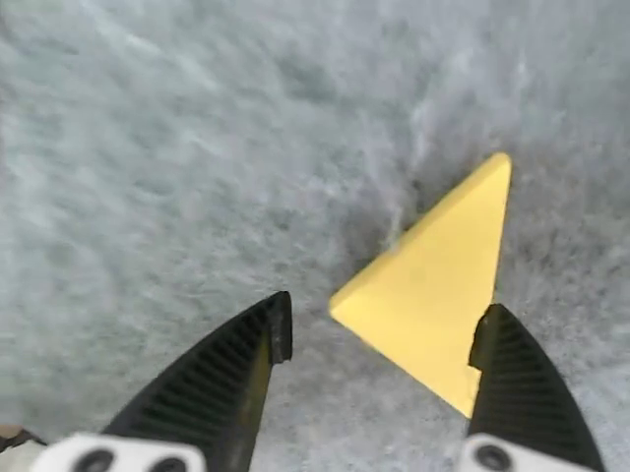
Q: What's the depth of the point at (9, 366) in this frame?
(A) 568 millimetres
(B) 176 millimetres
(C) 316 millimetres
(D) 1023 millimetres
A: B
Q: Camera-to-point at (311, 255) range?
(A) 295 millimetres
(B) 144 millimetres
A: B
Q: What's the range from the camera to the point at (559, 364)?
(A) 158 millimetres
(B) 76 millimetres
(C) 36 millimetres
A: A
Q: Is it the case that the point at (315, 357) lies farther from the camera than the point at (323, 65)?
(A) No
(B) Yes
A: B
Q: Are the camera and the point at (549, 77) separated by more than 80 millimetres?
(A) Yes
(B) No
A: A
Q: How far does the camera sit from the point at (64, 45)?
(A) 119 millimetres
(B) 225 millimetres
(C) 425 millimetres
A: A
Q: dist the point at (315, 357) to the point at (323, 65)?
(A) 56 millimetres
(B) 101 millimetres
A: B
